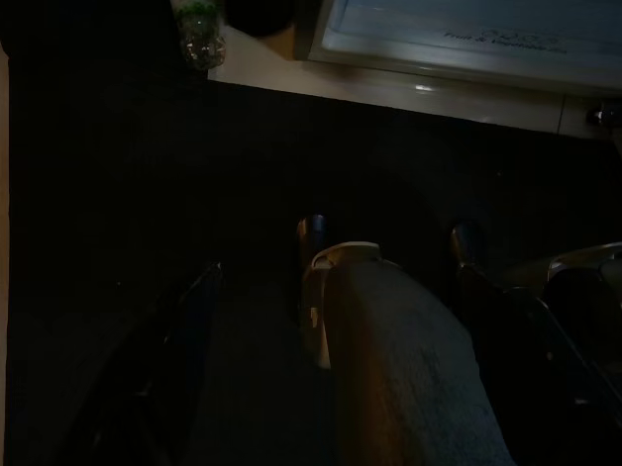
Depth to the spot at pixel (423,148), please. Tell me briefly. Around 26.8 inches.
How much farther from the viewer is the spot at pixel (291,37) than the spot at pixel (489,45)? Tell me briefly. The spot at pixel (291,37) is 4.0 inches farther back.
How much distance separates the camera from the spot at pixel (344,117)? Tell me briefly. I'd say 26.1 inches.
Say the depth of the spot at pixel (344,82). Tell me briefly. The camera is 25.6 inches from the spot at pixel (344,82).
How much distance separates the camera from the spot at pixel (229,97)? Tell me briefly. Approximately 25.2 inches.
